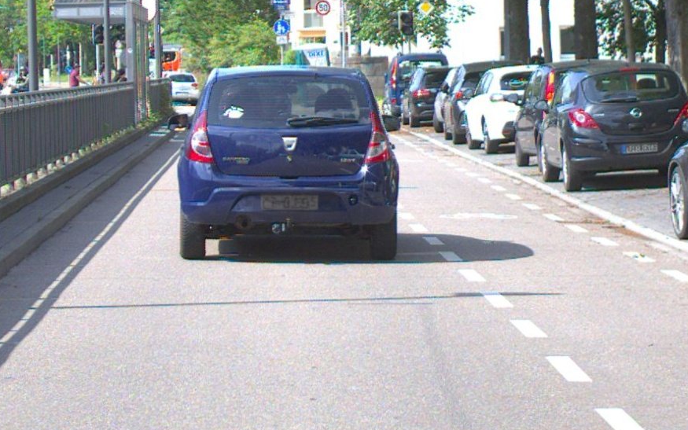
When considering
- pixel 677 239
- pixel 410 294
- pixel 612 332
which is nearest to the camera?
pixel 612 332

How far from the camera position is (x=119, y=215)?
26749 millimetres

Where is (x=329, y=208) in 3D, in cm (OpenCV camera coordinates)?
(-11, -5, 1990)

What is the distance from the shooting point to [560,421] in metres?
11.5

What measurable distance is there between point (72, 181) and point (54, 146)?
58cm

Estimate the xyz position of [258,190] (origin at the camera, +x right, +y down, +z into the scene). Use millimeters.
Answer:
(-635, -178, 19878)

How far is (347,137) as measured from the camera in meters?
19.8

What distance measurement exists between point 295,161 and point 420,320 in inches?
158

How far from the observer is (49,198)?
87.2 ft

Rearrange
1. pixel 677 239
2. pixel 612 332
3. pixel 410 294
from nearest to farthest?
pixel 612 332 → pixel 410 294 → pixel 677 239

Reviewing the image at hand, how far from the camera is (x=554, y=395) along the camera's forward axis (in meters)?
12.5

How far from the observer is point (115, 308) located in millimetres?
16656

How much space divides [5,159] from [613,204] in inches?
318

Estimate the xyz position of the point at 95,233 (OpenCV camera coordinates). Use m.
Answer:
(-2.22, 0.16, 24.04)

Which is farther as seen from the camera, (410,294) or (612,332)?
(410,294)

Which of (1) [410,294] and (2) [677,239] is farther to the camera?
(2) [677,239]

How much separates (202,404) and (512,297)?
576 centimetres

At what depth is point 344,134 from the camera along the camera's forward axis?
1998cm

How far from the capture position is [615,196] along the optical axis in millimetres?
30766

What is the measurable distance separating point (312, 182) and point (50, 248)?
2.73 metres

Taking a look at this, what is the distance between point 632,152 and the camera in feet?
103

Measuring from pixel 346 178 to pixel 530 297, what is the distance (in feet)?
8.68
